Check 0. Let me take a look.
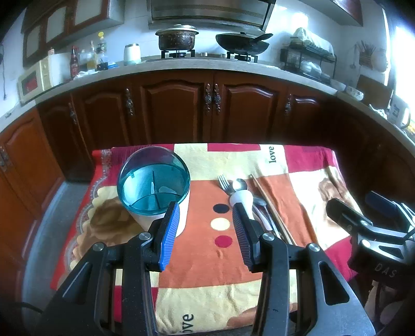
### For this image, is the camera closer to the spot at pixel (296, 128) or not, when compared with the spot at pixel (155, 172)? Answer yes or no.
No

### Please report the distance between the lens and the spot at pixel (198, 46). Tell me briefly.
Its depth is about 95.8cm.

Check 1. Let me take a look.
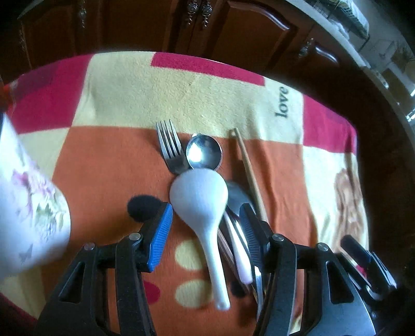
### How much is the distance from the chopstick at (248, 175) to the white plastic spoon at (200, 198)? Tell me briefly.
Close to 7.2cm.

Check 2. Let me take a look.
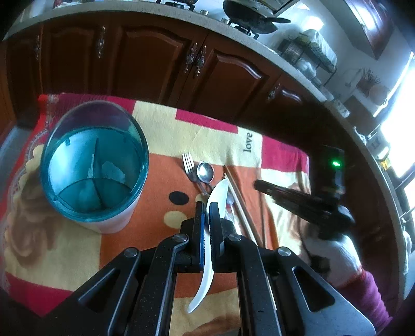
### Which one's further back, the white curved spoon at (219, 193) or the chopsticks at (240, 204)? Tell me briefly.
That's the chopsticks.

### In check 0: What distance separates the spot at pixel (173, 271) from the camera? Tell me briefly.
I'd estimate 23.9cm.

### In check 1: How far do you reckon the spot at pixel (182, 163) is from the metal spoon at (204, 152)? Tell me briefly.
roughly 2.6cm

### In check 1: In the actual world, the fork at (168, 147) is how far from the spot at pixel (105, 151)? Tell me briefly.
About 7.2cm, straight-line.

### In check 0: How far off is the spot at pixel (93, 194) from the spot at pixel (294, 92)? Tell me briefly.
Roughly 99.7cm.

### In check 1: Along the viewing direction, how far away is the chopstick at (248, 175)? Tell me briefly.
Somewhere near 18.0cm.

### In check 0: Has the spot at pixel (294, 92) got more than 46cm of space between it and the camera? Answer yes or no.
Yes

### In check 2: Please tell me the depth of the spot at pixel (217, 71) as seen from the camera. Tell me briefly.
I'd estimate 60.5cm.

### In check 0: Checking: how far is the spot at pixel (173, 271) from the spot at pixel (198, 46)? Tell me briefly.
I get 133.0cm.

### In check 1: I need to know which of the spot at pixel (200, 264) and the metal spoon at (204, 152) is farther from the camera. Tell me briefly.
The more distant is the metal spoon at (204, 152).

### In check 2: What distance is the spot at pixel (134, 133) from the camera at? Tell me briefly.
Somewhere near 16.1cm.

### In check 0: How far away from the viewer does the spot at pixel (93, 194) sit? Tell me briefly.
Looks like 36.3cm.

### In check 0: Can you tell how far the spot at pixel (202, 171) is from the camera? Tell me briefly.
43.0cm or so.

